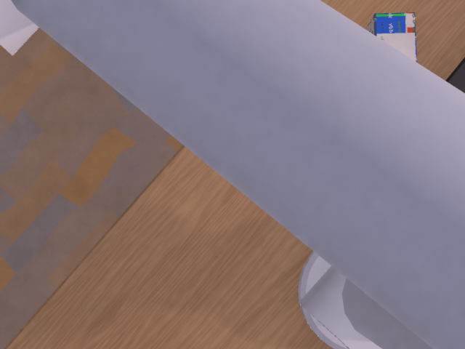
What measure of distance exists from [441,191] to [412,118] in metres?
0.021

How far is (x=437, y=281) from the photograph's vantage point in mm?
242

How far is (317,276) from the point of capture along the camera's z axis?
0.812m

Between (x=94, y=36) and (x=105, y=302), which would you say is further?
(x=105, y=302)

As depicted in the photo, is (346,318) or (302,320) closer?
(346,318)

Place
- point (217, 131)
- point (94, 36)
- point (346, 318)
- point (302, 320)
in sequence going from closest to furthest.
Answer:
point (217, 131)
point (94, 36)
point (346, 318)
point (302, 320)

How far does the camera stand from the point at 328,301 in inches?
28.11

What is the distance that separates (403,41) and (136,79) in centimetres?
49.4

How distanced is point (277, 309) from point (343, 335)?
0.481 ft

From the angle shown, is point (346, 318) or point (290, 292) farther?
point (290, 292)

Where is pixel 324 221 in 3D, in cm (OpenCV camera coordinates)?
(2.2, 1.1, 26.3)

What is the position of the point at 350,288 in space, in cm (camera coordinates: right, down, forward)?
(7.5, 7.2, 68.6)

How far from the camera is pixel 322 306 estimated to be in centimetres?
71.4

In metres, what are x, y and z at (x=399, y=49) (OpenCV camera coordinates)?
(0.118, -0.088, 0.768)

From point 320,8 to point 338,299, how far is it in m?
0.444

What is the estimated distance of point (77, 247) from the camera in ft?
5.720

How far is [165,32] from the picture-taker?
291 mm

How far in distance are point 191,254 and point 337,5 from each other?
22.9 cm

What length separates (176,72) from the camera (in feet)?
0.946

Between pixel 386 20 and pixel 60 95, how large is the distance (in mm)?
1066

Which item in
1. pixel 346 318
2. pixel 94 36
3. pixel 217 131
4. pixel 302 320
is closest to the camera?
pixel 217 131

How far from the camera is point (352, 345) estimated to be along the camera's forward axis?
703 millimetres

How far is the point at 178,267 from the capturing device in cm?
84.8
